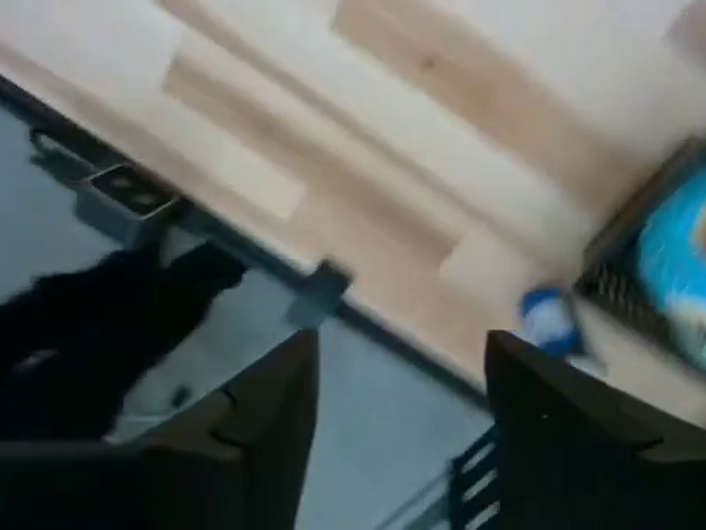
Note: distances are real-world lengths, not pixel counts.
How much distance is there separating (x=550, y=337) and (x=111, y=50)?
31.2 centimetres

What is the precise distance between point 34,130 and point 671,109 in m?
0.395

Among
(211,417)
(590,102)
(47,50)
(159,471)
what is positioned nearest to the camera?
(159,471)

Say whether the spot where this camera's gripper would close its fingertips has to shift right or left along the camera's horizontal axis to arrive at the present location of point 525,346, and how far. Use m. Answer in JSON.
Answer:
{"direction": "right", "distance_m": 0.022}

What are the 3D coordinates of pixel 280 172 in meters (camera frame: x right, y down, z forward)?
(-0.047, -0.059, 0.309)

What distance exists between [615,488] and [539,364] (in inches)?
1.04

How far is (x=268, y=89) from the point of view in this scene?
28.8cm

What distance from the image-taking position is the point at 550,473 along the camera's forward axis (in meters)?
0.075

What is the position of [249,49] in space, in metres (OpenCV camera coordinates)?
(-0.061, -0.126, 0.281)

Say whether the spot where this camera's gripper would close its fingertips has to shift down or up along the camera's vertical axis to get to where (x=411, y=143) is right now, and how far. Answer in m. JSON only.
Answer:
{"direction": "up", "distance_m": 0.092}

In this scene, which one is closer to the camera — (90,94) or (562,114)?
(562,114)

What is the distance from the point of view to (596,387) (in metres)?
0.074

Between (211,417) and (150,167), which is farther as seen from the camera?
(150,167)

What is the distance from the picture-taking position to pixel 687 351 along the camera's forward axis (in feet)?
0.835

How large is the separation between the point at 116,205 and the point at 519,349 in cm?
26.0

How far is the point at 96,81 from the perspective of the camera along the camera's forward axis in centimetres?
30.5

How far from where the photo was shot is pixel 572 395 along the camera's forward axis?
0.071 metres

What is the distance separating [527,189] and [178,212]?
22.7cm

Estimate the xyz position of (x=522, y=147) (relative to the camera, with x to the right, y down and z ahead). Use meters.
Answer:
(0.099, -0.068, 0.277)

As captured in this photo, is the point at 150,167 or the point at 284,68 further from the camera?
the point at 150,167

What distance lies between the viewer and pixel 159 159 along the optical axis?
320 mm

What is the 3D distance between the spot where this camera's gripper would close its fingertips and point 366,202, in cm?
20.7

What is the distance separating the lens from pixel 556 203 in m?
0.286

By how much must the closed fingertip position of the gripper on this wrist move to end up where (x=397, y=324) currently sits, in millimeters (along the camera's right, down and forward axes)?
(20, 23, 232)

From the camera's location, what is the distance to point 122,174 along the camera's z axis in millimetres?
307

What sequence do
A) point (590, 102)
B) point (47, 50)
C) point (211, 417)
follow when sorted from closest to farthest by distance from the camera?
1. point (211, 417)
2. point (590, 102)
3. point (47, 50)

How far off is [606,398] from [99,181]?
297mm
